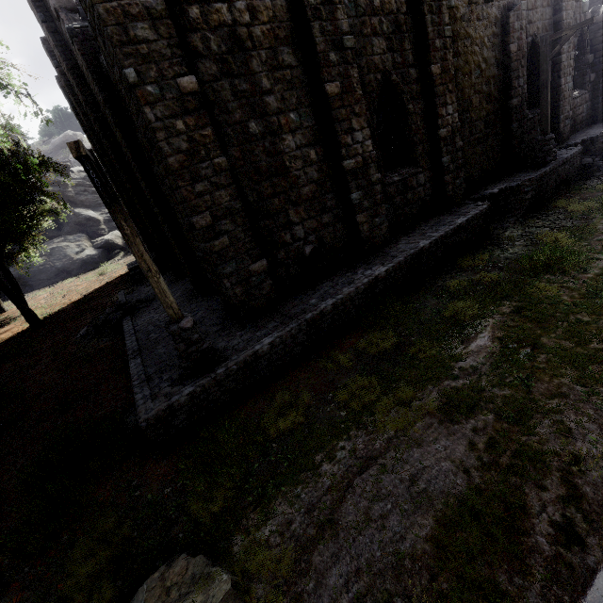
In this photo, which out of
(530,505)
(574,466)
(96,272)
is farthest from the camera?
(96,272)

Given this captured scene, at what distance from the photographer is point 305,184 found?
29.0 ft

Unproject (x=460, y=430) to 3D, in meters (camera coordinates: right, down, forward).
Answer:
(2.38, 1.93, 4.52)

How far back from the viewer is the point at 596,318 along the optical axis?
18.8 feet

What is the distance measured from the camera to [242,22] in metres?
7.09

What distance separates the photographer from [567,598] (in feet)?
8.92

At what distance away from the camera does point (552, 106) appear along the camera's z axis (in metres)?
15.6

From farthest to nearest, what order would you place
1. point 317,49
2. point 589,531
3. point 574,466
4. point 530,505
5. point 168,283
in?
point 168,283 → point 317,49 → point 574,466 → point 530,505 → point 589,531

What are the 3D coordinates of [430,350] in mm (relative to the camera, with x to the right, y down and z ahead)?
(2683, 1012, 6289)

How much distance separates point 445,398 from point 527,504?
179 centimetres

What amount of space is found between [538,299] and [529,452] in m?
4.27

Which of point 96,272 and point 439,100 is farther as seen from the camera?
point 96,272

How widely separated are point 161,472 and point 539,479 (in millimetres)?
5891

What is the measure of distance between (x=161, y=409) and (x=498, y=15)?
717 inches

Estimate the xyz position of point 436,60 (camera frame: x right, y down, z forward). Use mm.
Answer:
(4582, -8159, 10219)

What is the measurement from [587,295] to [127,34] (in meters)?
10.7

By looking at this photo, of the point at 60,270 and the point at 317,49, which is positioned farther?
the point at 60,270

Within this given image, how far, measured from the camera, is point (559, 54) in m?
14.5

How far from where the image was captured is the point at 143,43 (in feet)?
19.7

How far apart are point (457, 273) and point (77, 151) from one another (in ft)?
31.0

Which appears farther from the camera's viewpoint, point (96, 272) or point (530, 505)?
point (96, 272)

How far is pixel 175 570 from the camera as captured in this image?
371 cm

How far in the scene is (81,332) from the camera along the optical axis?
1349 centimetres
